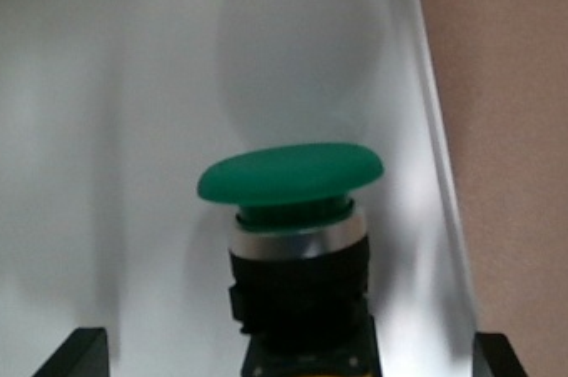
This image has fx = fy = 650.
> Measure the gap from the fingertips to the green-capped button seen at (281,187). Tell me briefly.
The green-capped button seen at (281,187) lies roughly 5 centimetres from the fingertips.
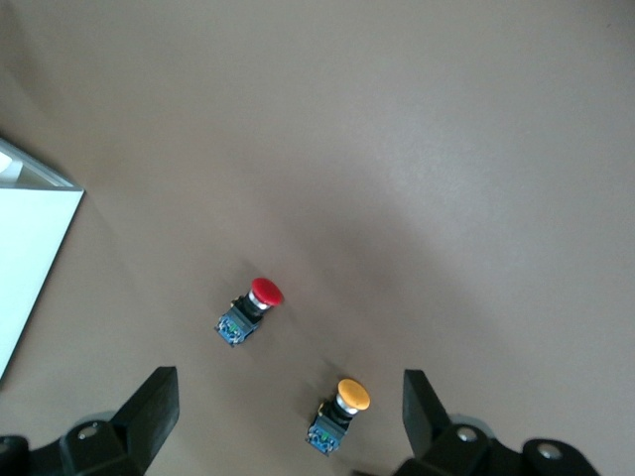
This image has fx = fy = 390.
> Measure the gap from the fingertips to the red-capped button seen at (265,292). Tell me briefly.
The red-capped button seen at (265,292) lies roughly 26 centimetres from the fingertips.
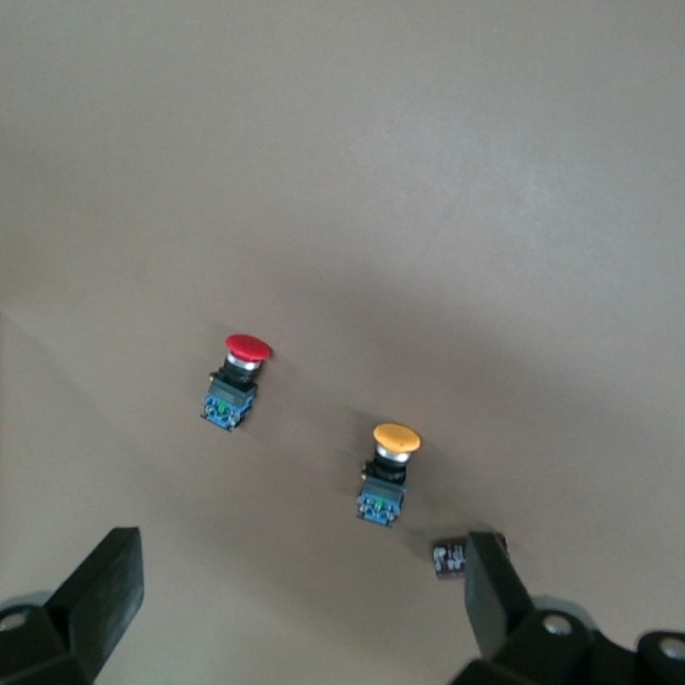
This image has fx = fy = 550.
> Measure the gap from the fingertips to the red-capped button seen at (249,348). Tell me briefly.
The red-capped button seen at (249,348) lies roughly 31 centimetres from the fingertips.
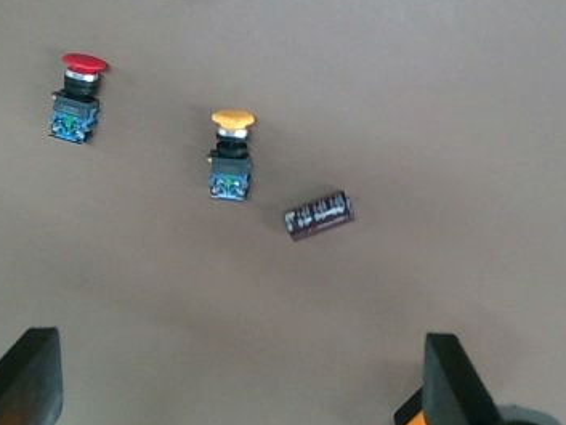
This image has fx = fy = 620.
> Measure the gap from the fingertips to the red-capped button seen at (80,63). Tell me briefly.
The red-capped button seen at (80,63) lies roughly 45 centimetres from the fingertips.
